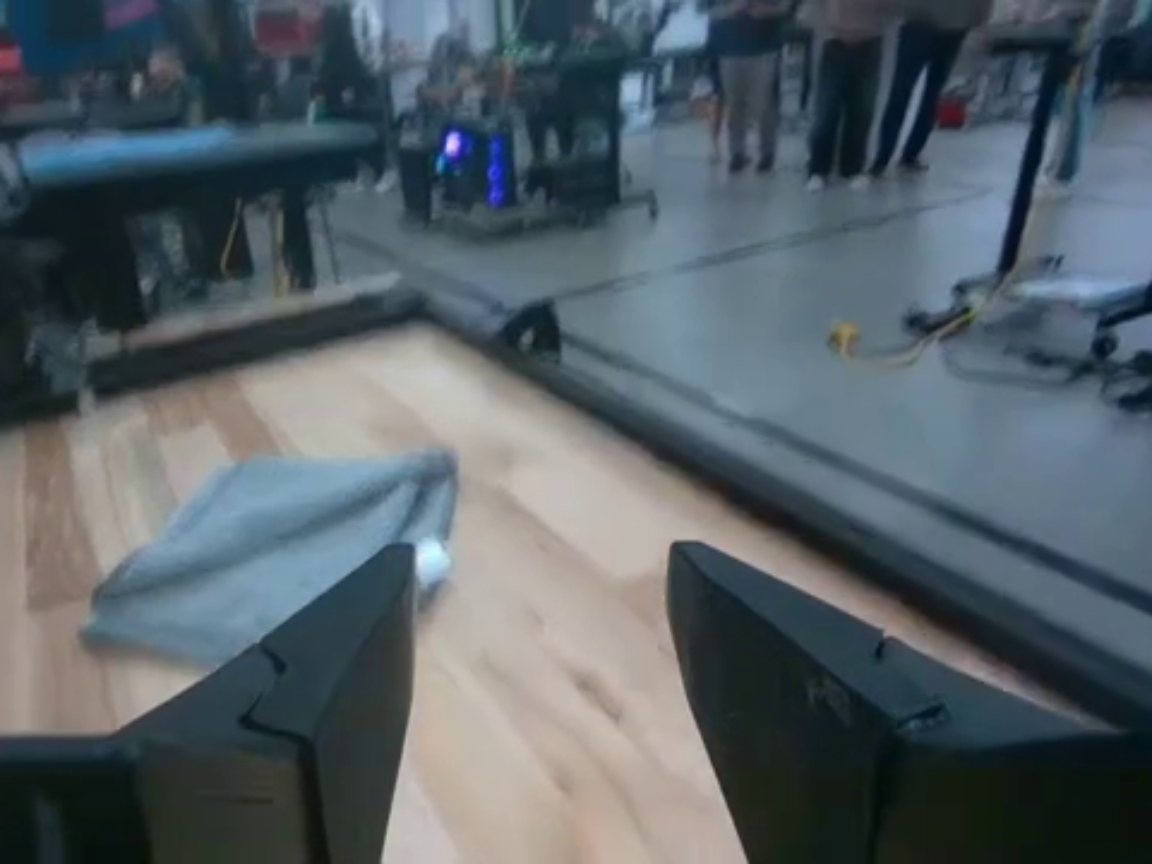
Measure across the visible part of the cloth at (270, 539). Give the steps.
Actual size ≈ 21.0 cm
Opposite edges: (88, 641), (434, 449)
Size in the image = sqrt((434 - 88)^2 + (641 - 449)^2) = 396 px
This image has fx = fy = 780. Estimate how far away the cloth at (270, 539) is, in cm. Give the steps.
Distance from the camera = focal length * actual size / size in the image = 780 * 21.0 / 396 = 41.4 cm
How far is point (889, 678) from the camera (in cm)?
6.5
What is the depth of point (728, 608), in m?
0.085
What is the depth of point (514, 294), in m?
3.711
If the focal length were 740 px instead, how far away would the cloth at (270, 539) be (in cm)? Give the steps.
Distance from the camera = focal length * actual size / size in the image = 740 * 21.0 / 396 = 39.2 cm
